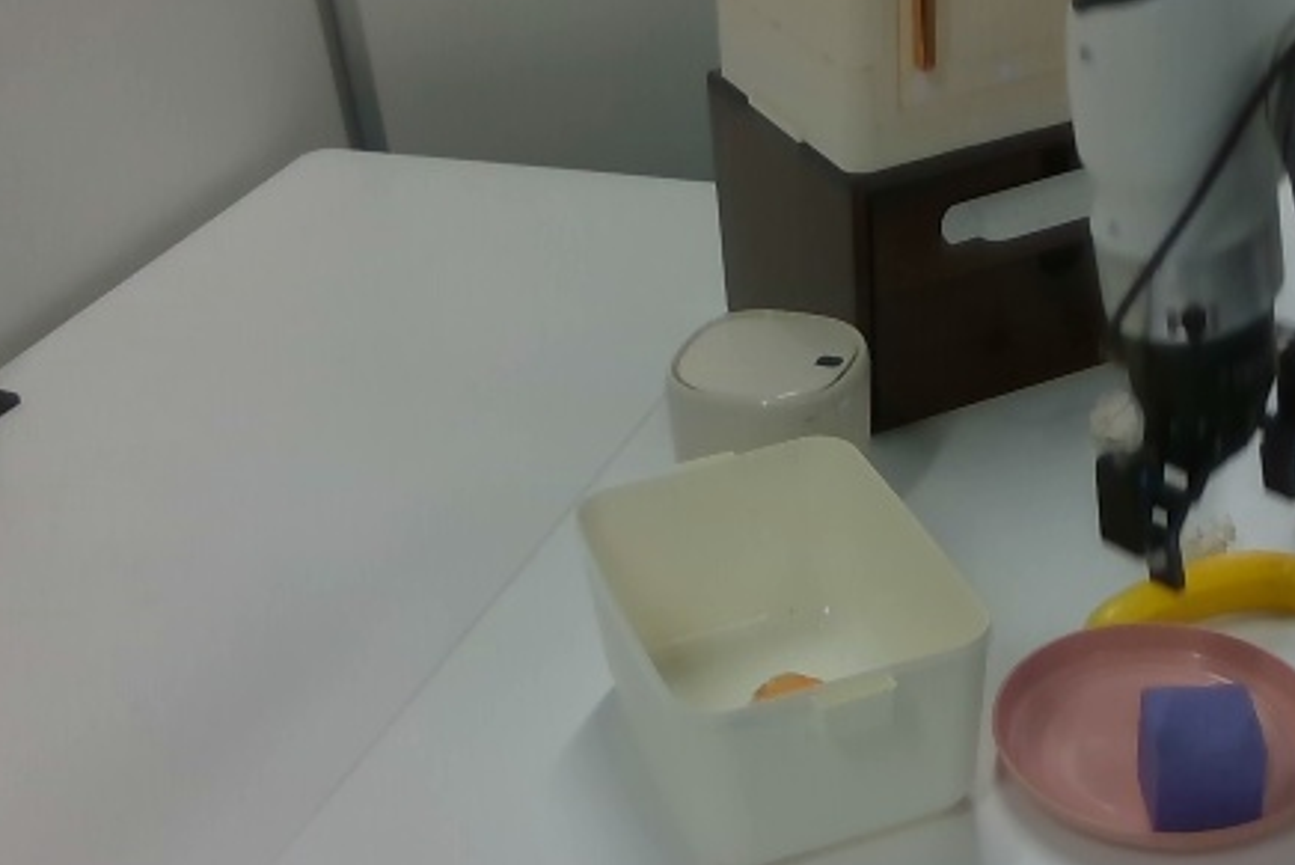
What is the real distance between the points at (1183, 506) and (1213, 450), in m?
0.033
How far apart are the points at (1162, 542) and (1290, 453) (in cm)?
10.0
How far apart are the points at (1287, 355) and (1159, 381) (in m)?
0.102
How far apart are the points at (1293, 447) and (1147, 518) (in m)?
0.116
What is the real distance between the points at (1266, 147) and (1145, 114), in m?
0.073
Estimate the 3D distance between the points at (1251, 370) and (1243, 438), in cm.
7.1
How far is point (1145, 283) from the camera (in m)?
0.847
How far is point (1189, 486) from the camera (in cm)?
93.5
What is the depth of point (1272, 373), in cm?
90.0
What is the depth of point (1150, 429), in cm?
92.5
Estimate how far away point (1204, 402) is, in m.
0.893
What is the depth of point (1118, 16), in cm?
76.2
